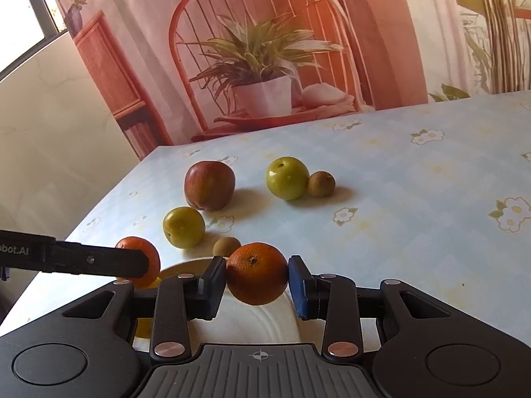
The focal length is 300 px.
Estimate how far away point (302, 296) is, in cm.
10.2
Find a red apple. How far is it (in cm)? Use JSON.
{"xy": [210, 180], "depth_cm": 33.8}
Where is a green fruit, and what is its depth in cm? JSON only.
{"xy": [287, 173], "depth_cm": 30.4}
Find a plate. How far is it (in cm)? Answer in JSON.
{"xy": [238, 323], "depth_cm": 21.2}
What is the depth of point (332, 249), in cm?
24.6
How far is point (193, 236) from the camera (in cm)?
30.9
